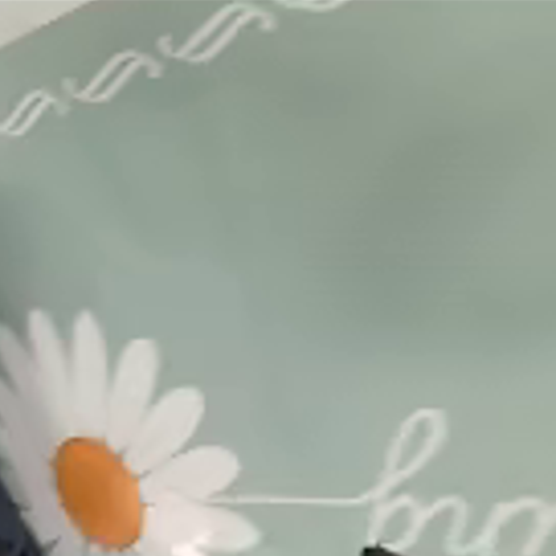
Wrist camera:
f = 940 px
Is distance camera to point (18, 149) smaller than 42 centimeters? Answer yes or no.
Yes.

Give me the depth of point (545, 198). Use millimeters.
197 millimeters.

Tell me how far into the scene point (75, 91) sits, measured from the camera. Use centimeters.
25.9 centimeters.

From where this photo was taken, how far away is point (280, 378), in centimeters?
24.5 centimeters.

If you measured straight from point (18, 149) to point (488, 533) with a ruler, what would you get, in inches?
6.7 inches.

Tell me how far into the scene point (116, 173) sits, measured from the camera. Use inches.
10.1 inches.

